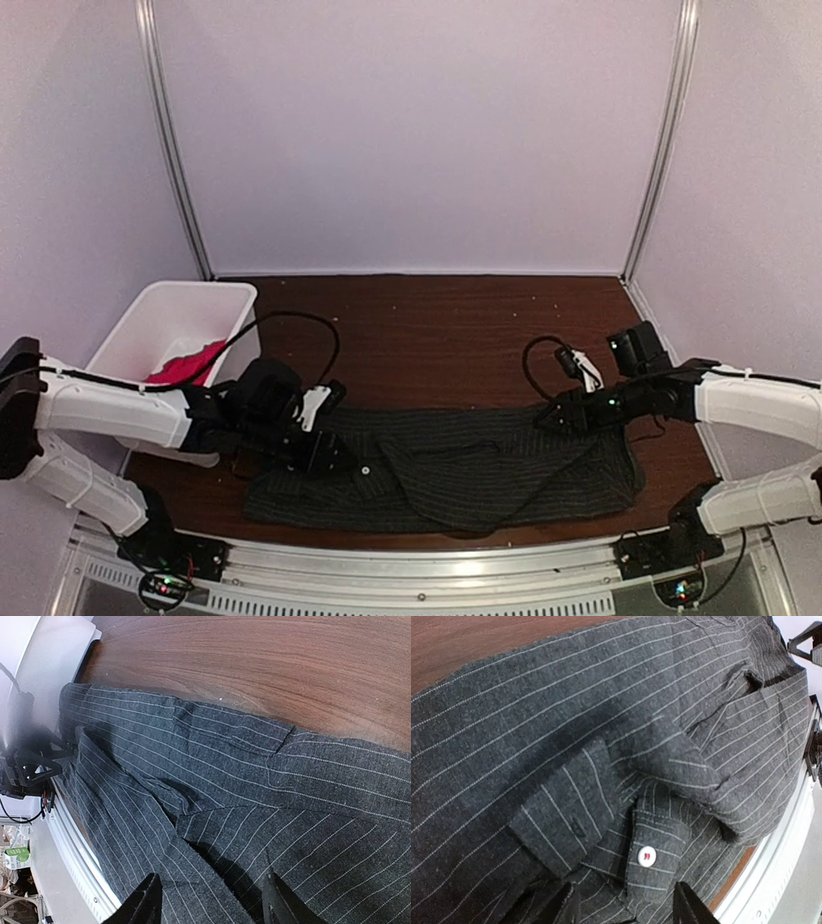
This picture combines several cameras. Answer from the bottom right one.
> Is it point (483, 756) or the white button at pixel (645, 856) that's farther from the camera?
The white button at pixel (645, 856)
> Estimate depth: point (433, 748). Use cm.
8.2 cm
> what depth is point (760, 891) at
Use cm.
22.3 cm
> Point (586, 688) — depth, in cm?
13.5 cm
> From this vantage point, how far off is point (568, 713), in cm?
12.8 cm
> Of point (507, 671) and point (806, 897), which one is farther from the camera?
Point (806, 897)
